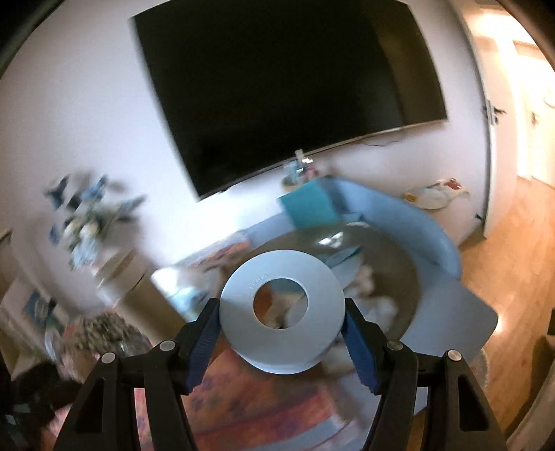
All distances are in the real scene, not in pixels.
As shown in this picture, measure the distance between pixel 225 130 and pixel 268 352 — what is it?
0.450 metres

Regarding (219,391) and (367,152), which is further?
(367,152)

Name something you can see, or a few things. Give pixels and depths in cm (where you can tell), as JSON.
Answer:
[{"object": "wide brown basket", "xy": [391, 263], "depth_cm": 25.9}, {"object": "pale blue ring-shaped roll", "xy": [281, 307]}, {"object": "dark TV", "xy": [287, 83], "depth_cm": 43.2}]

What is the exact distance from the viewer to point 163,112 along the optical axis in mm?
370

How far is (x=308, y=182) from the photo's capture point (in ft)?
1.480

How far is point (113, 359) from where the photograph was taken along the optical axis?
2.14 inches

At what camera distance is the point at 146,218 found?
1.732 ft

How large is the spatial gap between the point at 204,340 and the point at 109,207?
0.594 m

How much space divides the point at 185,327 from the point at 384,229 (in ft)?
1.444

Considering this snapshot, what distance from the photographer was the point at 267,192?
2.031 ft

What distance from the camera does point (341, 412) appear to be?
0.162 m

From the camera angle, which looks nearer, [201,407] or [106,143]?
[201,407]

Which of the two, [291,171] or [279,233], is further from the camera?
[279,233]

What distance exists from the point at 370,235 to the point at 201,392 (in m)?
0.350

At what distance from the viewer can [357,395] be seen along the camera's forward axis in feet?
0.573

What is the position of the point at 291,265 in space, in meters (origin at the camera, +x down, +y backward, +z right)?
(0.022, -0.117, 0.008)

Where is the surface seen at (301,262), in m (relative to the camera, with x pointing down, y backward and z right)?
(0.020, -0.118, 0.013)

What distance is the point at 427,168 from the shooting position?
2.663 feet
